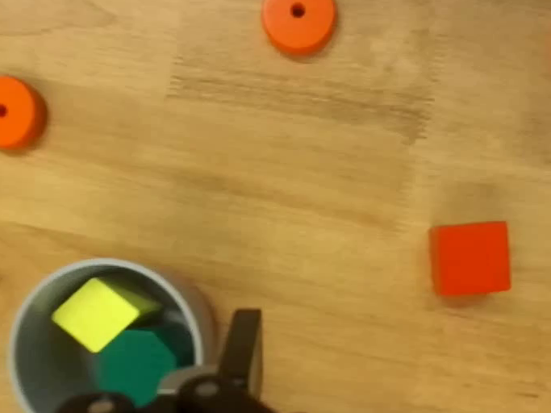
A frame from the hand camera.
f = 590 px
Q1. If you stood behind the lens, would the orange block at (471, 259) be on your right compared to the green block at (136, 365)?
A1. yes

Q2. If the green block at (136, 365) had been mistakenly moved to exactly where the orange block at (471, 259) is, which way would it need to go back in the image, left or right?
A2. left

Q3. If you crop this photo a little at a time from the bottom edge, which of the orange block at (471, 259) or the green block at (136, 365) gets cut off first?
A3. the green block

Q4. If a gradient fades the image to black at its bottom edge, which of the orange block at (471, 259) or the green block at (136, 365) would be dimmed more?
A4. the green block

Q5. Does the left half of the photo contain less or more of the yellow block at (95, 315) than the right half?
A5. more

